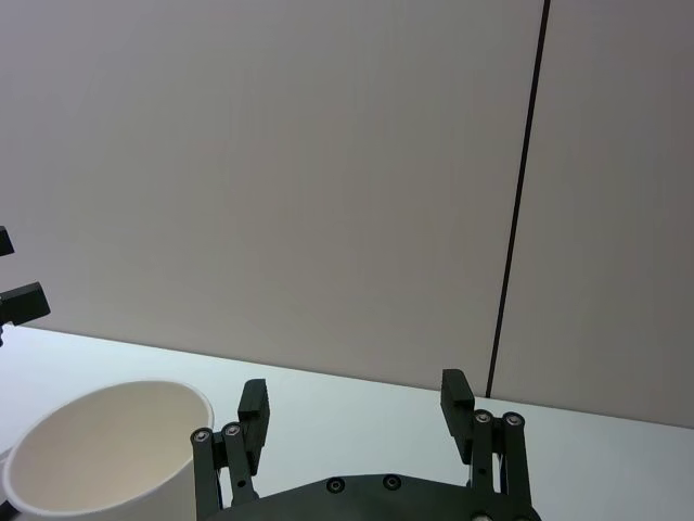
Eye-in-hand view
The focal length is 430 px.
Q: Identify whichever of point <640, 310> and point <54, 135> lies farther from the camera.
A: Point <54, 135>.
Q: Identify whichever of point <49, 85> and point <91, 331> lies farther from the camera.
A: Point <91, 331>.
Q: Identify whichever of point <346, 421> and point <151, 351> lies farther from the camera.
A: Point <151, 351>.
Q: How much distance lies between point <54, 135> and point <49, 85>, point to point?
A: About 48 mm.
